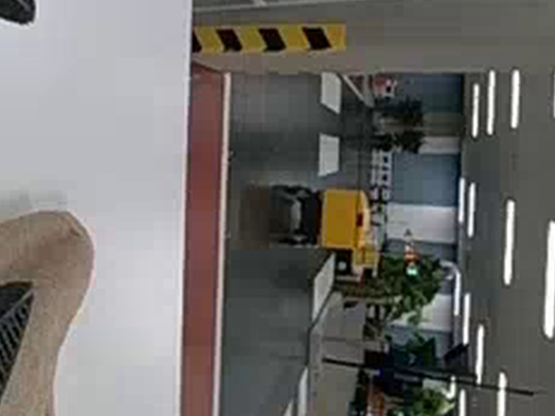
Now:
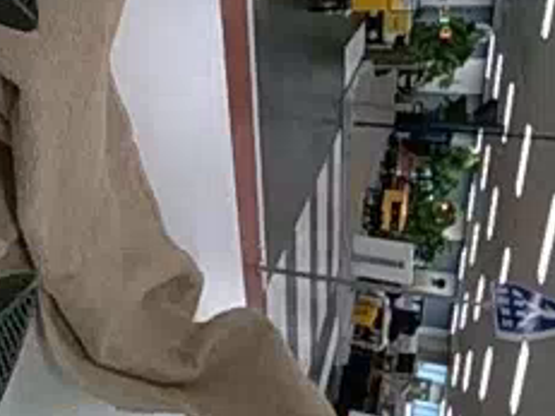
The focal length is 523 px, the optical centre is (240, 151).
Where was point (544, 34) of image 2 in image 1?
[506, 280]
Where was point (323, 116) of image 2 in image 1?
[289, 352]
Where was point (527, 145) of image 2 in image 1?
[502, 399]
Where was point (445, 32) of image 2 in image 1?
[412, 269]
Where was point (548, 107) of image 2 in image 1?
[519, 359]
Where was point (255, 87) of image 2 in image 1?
[220, 321]
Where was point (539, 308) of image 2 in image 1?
out of view
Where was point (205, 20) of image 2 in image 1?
[163, 344]
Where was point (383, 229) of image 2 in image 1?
out of view
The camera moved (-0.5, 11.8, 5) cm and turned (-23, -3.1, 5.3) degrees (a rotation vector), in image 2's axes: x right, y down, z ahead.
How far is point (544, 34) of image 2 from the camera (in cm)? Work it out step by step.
Same point in image 1: (506, 280)
Lens distortion: small
With the camera's turn undone = (506, 280) rotated by (23, 3.1, -5.3) degrees = (542, 41)
Parallax in y = 41 - 34 = 7 px, too small to triangulate
Depth ≈ 775.9 cm
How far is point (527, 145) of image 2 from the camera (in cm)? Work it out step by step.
Same point in image 1: (502, 399)
Lens distortion: small
With the camera's turn undone = (502, 399) rotated by (23, 3.1, -5.3) degrees = (524, 152)
Parallax in y = 152 - 145 = 7 px, too small to triangulate
Depth ≈ 797.0 cm
